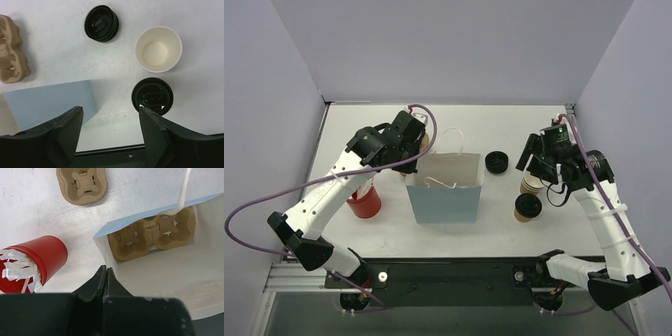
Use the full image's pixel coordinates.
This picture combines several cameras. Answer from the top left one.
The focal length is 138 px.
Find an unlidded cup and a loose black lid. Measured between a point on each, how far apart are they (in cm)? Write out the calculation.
Unlidded cup: at (158, 49), depth ≈ 34.2 cm
Loose black lid: at (101, 23), depth ≈ 36.9 cm
Gap across the image ≈ 16.3 cm
Depth gap = 36.9 − 34.2 = 2.7 cm
Distance = √(gap across the image² + depth gap²) = √(16.3² + 2.7²) = 16.5 cm
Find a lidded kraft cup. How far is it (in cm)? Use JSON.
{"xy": [152, 96], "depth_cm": 28.9}
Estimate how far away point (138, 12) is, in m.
0.372
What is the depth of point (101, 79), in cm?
42.2
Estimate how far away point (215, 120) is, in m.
0.355
